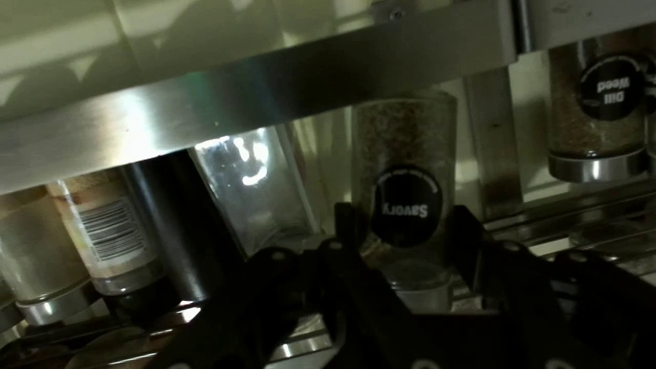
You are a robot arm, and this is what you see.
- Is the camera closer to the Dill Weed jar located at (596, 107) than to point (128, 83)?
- Yes.
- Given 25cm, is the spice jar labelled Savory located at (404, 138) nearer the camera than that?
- Yes.
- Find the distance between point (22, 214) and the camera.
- 18.8cm from the camera.
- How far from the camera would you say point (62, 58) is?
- Roughly 20.3cm.
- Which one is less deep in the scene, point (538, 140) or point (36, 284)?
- The closer one is point (36, 284).
